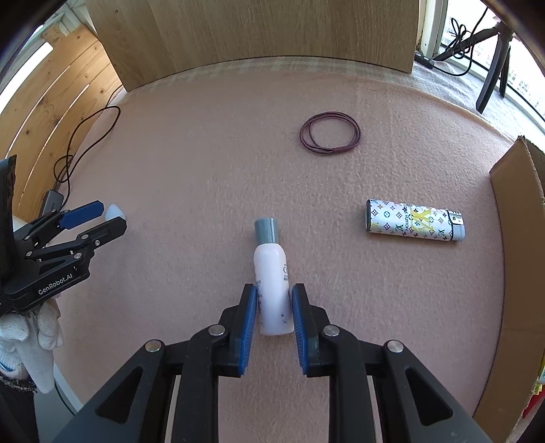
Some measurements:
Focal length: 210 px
From the camera's view, is the claim 'the patterned lighter is not left of the small pink-white bottle at pixel (273, 283)' mistaken?
no
To shift the view from the small pink-white bottle at pixel (273, 283) toward the patterned lighter, should the camera pan right or left?
right
